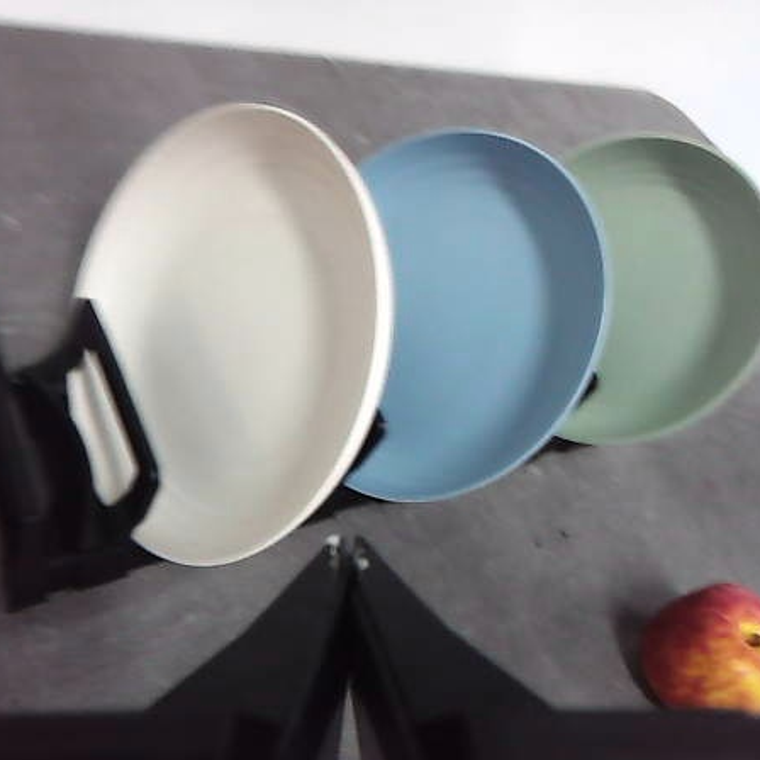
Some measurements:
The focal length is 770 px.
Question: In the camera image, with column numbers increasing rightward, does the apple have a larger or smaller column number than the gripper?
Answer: larger

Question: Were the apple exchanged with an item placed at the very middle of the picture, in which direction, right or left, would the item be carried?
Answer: right

